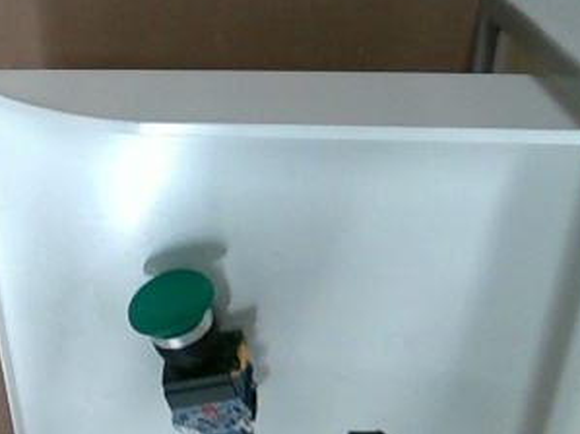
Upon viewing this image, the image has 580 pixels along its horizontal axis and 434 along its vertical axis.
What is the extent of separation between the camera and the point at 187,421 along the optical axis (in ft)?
1.099

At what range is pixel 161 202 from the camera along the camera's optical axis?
1.046 feet

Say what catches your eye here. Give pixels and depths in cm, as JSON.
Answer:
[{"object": "drawer", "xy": [367, 190], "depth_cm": 31.5}]

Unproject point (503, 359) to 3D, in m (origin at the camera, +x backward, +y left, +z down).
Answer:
(-0.356, -0.093, 0.063)

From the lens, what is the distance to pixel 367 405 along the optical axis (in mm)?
374

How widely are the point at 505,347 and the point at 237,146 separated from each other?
15.1 centimetres

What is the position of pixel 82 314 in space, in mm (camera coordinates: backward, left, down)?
(-347, 98, 46)

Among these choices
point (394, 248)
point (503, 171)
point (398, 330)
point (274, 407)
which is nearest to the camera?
point (503, 171)

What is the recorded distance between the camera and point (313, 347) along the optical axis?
1.173 ft

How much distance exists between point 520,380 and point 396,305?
6.8cm

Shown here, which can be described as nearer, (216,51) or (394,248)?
(394,248)

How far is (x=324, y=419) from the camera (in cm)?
37.9

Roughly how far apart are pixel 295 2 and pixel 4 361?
22.0 centimetres

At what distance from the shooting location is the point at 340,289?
13.42 inches

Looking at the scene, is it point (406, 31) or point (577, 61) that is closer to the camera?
point (577, 61)

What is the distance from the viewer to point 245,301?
344 mm

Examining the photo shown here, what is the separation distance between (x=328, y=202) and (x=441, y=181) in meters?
0.045

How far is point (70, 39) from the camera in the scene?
0.350 m
